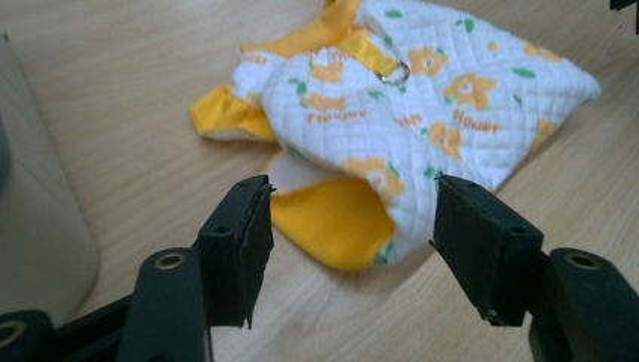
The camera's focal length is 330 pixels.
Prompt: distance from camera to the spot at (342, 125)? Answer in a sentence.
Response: Along the camera's viewing axis, the spot at (342, 125) is 18.4 cm out.

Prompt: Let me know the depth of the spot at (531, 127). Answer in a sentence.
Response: The range from the camera to the spot at (531, 127) is 20.3 cm.

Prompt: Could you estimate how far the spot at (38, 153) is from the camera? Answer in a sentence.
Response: The z-distance from the camera to the spot at (38, 153) is 16.3 cm.

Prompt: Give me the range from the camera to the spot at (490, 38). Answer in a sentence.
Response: From where the picture was taken, the spot at (490, 38) is about 22.9 cm away.

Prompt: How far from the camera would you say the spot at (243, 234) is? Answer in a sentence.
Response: The spot at (243, 234) is at a depth of 7.5 cm.

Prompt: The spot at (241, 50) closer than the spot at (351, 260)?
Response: No

